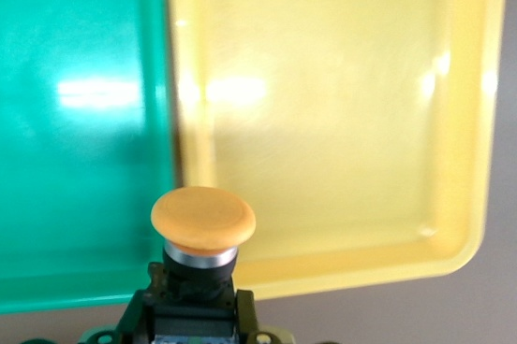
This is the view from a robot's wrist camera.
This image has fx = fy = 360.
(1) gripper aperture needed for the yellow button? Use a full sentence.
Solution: The physical width of the yellow button comes out to 3.9 centimeters.
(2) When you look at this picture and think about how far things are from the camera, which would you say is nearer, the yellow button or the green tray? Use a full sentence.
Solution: Between the yellow button and the green tray, the one that comes first in depth is the yellow button.
